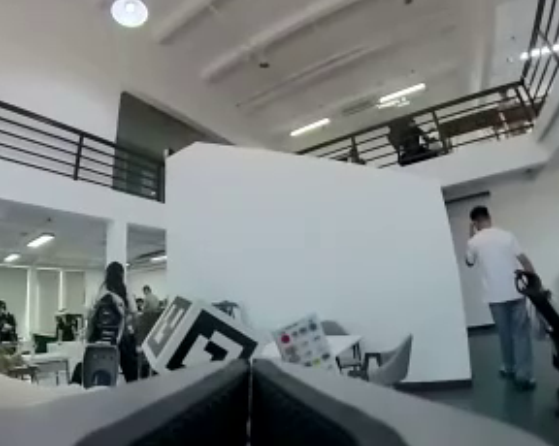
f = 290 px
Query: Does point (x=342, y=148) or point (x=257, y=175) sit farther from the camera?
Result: point (x=342, y=148)
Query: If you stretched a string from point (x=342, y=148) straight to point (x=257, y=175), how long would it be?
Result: ~2.24 metres
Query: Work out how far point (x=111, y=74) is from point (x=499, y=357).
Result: ~7.16 metres
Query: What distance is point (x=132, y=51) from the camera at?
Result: ~4.70 metres
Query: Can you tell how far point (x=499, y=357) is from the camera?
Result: ~2.96 metres
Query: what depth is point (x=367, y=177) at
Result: ~3.21 metres
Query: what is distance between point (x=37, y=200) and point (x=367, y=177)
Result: ~4.09 metres
